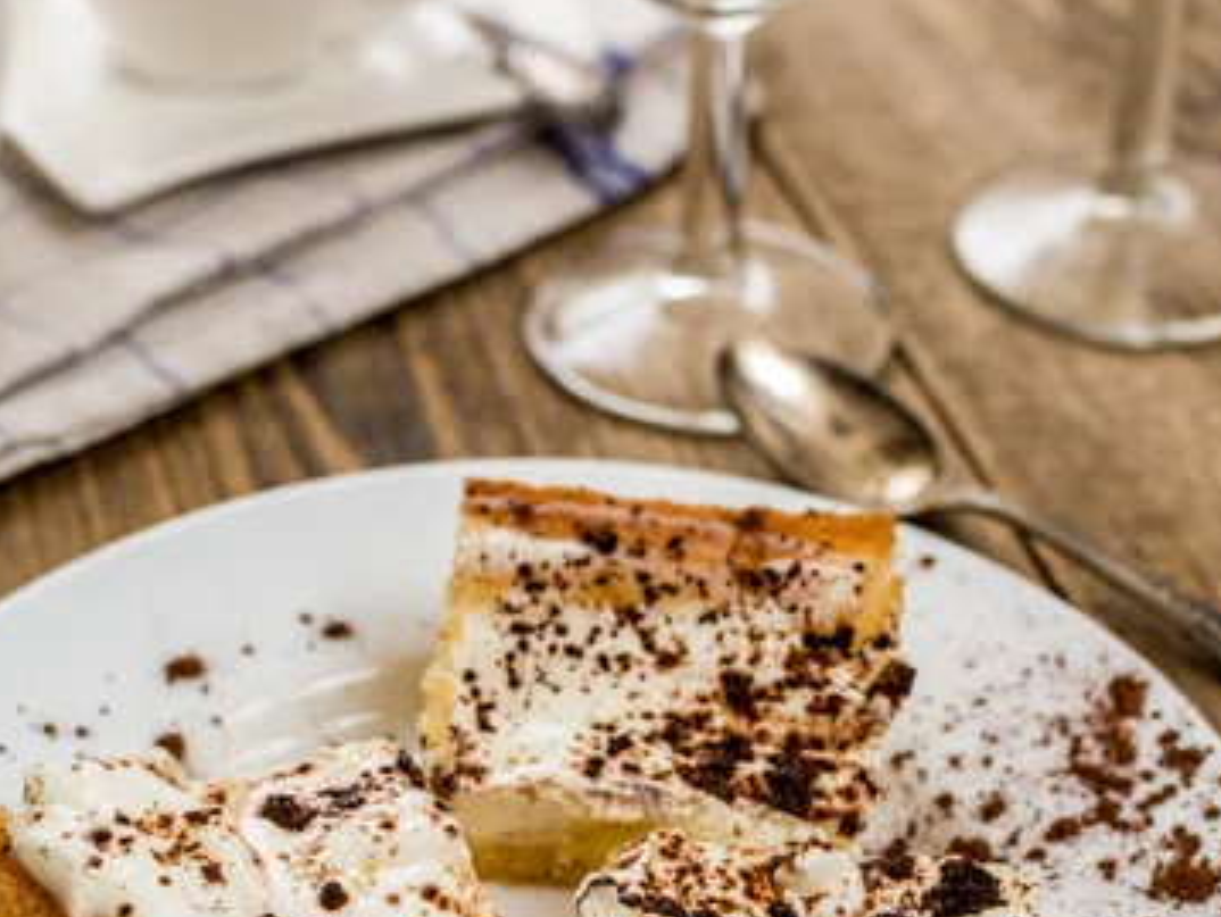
[request] Length of the glass base near [694, 318]? Answer in a sentence.
[reply] From one end to the other, the glass base near [694, 318] is roughly 2.8 inches.
[request] Order the whipped cream topping near [284, 908] and the white saucer near [305, 110] by distance to the camera: which is closest? Answer in a sentence.
[reply] Of the two, the whipped cream topping near [284, 908] and the white saucer near [305, 110], the one nearest the camera is the whipped cream topping.
